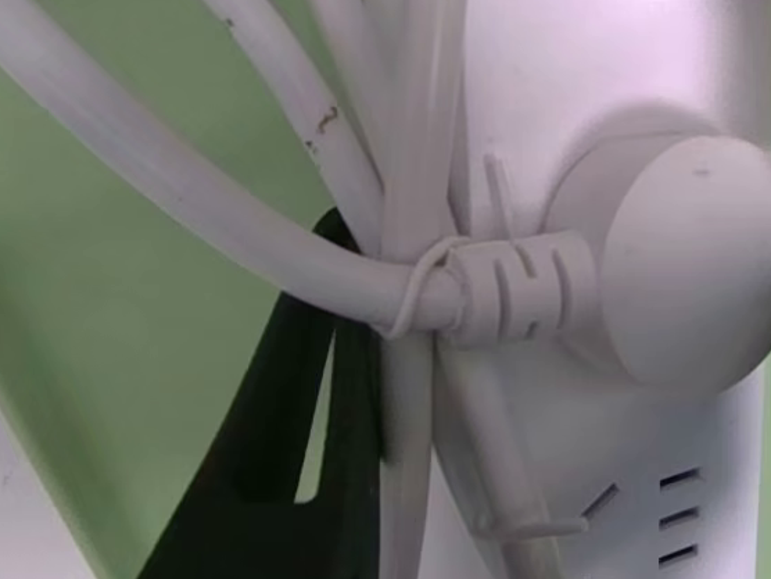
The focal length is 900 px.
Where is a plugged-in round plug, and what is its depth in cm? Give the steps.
Location: (677, 200)
Endpoints: (670, 386), (679, 135)
Size in the image = √((679 − 670)² + (386 − 135)²) = 251 px
Real size ≈ 3.2 cm
Distance from the camera = focal length × real size / size in the image = 900 × 3.2 / 251 = 11.5 cm
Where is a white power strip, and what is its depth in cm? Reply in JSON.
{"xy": [621, 20], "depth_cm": 11.6}
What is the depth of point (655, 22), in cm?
11.8
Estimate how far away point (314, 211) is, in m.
0.158
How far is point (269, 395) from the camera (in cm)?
9.8
